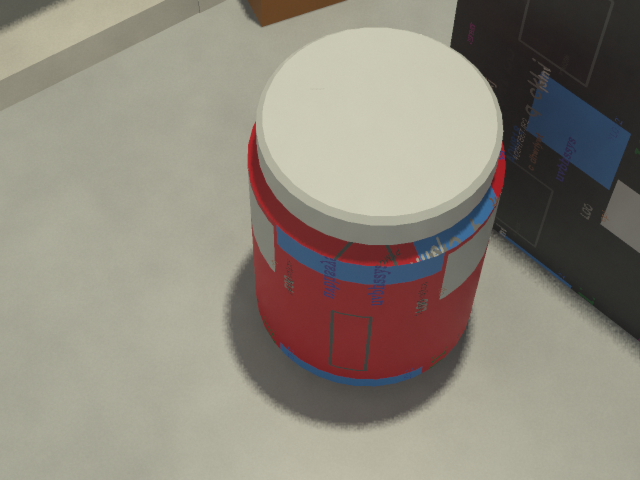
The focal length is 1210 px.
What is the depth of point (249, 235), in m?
0.482
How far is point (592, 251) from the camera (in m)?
0.442
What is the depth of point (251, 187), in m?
0.384
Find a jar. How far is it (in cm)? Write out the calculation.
Pixel: (372, 202)
Endpoints: (248, 175), (489, 235)
Size in pixels = √((489 - 248)² + (235 - 175)²) = 248 px
Real size ≈ 8.0 cm
Depth = focal length × real size / size in pixels = 1210 × 8.0 / 248 = 39.0 cm
